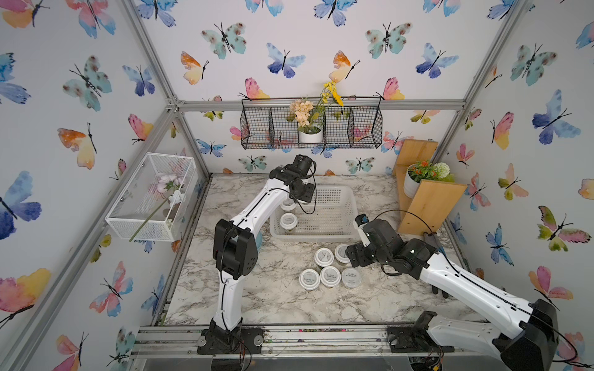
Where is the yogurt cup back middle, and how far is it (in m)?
(323, 257), 0.871 m
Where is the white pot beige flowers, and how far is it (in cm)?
(308, 115), 83.8 cm
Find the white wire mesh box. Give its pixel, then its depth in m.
(159, 197), 0.750 m
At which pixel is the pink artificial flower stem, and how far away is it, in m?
(170, 187), 0.766 m
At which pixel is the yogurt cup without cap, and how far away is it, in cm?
(351, 277), 83.8 cm
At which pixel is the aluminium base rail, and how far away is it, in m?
(306, 342), 0.763 m
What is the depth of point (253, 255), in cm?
56.0
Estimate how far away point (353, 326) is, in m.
0.784
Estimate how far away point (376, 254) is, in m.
0.635
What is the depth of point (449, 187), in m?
0.797
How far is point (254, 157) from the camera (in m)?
1.195
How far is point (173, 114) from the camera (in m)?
0.944
